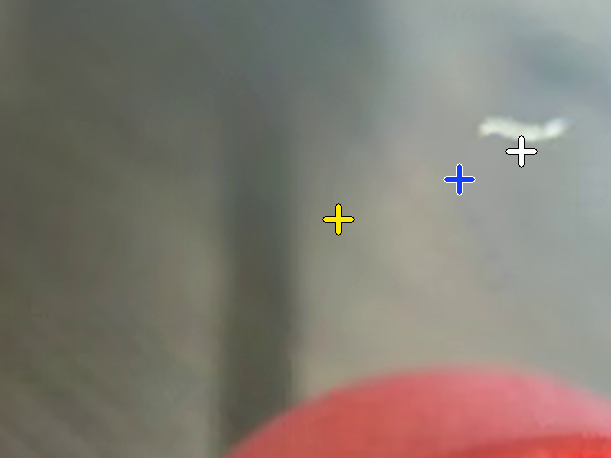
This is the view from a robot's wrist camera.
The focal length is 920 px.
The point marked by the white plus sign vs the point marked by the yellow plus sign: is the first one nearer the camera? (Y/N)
N
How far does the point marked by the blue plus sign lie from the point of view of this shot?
27.7 centimetres
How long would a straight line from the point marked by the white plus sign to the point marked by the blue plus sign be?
2.6 centimetres
